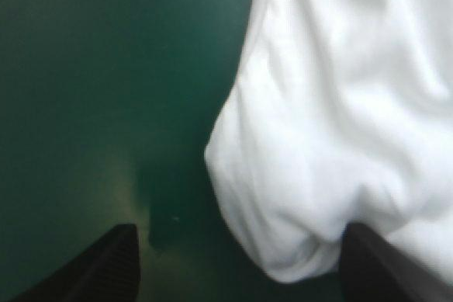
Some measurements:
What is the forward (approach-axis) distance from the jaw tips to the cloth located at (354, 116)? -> 6 mm
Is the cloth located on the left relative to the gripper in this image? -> nope
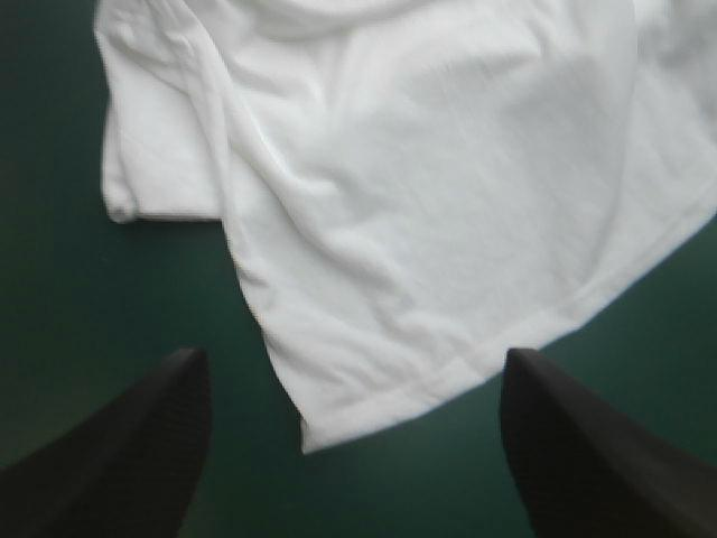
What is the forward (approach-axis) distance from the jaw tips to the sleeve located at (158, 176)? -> 214 mm
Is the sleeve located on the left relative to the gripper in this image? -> yep
